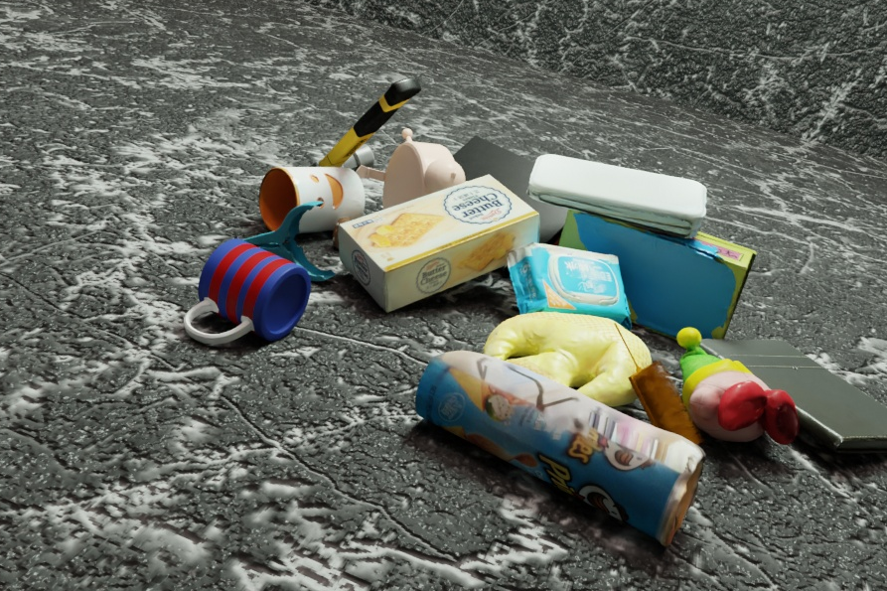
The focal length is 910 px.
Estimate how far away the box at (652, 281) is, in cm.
109.7
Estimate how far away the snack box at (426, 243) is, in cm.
103.0
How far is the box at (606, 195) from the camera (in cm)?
108.2
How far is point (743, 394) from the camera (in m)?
0.836
